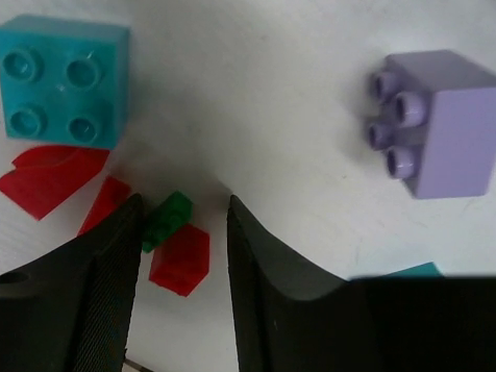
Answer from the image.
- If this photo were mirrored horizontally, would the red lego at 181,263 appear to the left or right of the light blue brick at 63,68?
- left
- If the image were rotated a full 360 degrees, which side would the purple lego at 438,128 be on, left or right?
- right
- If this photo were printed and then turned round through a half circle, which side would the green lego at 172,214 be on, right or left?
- right
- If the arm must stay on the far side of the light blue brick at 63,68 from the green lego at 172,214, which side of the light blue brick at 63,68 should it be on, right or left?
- left
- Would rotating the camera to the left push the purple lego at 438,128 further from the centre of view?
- yes
